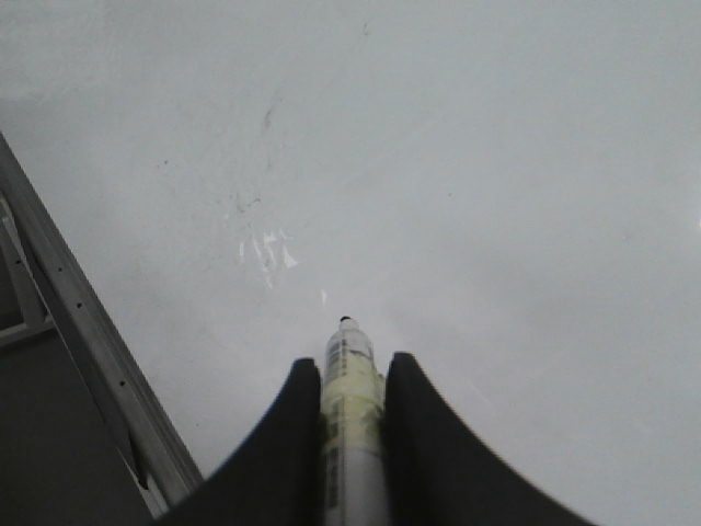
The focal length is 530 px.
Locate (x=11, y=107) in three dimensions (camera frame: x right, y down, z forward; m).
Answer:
(-0.264, -0.110, 0.416)

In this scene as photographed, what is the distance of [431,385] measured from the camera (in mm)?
100

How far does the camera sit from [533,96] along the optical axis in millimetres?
242

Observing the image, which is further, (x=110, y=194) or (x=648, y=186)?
(x=110, y=194)

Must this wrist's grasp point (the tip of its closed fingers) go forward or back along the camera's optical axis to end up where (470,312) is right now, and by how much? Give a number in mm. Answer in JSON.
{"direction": "forward", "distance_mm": 107}

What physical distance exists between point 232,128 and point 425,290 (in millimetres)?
157

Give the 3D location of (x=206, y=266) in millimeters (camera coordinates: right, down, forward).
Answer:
(-80, 8, 289)

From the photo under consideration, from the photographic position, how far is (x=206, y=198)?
30.5 centimetres

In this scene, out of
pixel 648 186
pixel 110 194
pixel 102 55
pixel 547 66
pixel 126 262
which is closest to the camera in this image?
pixel 648 186

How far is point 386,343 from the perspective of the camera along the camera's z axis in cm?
23.6

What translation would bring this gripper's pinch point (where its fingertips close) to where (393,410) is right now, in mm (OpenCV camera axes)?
(6, -4, -23)

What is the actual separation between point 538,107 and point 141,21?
29.0cm

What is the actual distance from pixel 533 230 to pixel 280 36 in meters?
0.193

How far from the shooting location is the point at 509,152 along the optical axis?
23.8 centimetres

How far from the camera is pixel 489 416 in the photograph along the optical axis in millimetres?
210

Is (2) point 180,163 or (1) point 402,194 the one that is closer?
(1) point 402,194

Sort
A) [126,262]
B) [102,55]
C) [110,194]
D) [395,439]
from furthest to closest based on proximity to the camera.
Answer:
[102,55]
[110,194]
[126,262]
[395,439]

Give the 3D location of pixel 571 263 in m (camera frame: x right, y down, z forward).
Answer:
(0.086, 0.005, 0.214)

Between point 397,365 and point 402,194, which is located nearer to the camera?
point 397,365

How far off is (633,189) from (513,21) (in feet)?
0.335

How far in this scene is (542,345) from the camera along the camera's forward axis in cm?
20.9

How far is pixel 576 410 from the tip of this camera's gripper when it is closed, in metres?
0.117

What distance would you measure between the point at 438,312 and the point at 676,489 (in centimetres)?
10.2

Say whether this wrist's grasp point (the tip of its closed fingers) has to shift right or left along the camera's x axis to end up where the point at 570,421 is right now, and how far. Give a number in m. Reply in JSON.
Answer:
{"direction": "right", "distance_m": 0.078}

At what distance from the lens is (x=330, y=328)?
9.80 inches

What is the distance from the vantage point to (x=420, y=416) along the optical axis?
86 mm

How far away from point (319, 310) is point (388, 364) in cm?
4.3
